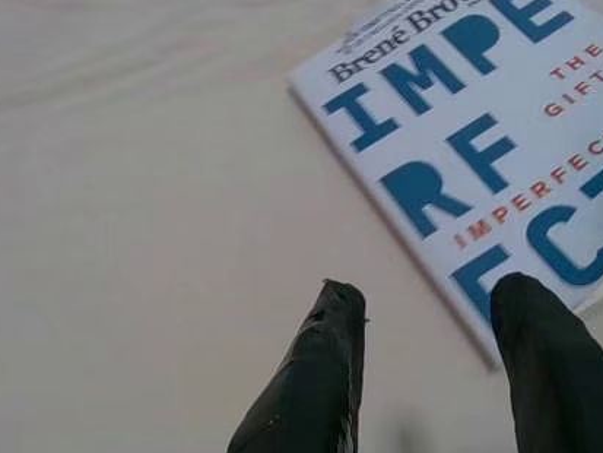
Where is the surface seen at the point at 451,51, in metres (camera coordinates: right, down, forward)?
(0.077, -0.089, 0.296)

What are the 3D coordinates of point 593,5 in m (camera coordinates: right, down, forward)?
(0.166, -0.126, 0.320)

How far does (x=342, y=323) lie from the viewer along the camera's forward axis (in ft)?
0.298

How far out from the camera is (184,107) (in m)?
0.336

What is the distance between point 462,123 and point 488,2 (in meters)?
0.079

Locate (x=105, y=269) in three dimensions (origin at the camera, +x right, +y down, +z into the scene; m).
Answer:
(-0.089, 0.020, 0.282)

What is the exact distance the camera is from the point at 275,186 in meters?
0.290

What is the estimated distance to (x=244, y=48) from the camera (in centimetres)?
35.6

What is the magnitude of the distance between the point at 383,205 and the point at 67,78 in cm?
21.8

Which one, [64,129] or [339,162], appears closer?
[339,162]

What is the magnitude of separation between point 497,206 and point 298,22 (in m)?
0.184

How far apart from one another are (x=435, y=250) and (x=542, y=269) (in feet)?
0.146

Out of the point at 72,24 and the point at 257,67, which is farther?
the point at 72,24

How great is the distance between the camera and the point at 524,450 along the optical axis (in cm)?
8.1

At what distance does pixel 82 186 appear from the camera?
0.316 m

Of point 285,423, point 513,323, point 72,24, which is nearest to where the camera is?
point 285,423

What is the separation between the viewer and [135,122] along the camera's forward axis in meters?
0.337

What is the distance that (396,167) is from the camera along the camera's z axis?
272 millimetres

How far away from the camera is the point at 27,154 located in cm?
33.7

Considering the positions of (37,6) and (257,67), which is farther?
(37,6)

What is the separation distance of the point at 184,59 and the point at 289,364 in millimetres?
312

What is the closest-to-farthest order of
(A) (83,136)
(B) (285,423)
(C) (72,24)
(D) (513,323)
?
1. (B) (285,423)
2. (D) (513,323)
3. (A) (83,136)
4. (C) (72,24)

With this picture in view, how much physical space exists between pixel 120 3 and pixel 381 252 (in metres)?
0.266
